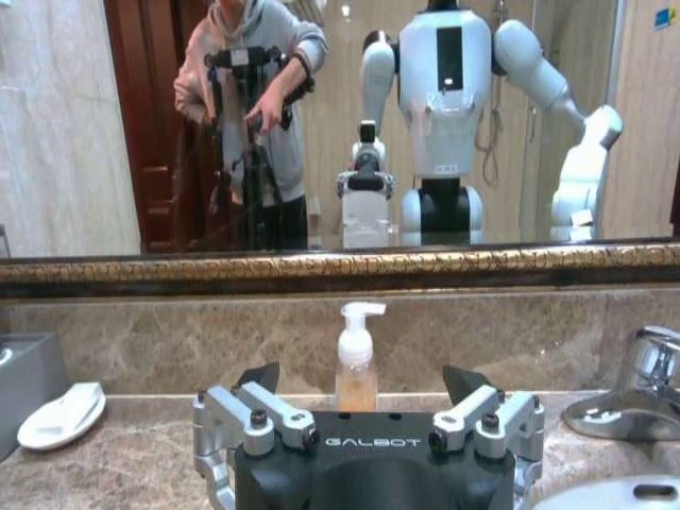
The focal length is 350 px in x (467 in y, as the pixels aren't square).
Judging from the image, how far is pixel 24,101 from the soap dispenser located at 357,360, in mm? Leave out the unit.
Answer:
887
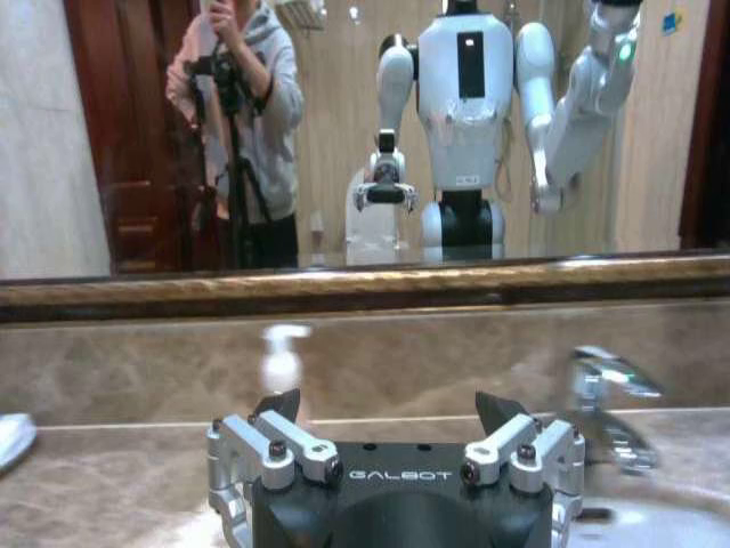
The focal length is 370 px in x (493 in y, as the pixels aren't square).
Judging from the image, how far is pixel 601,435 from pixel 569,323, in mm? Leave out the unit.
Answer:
136
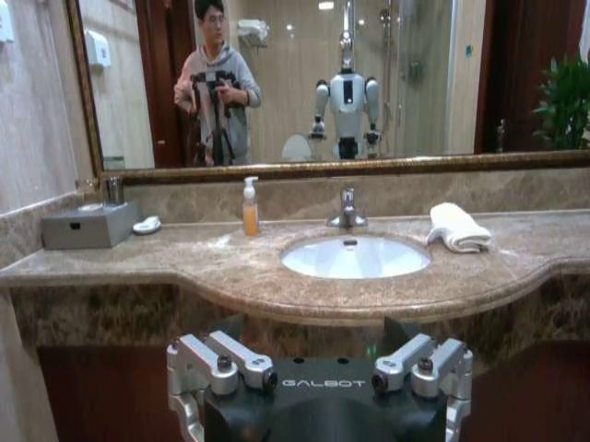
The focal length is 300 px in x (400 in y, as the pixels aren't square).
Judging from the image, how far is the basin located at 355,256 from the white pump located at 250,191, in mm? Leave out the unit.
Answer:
408
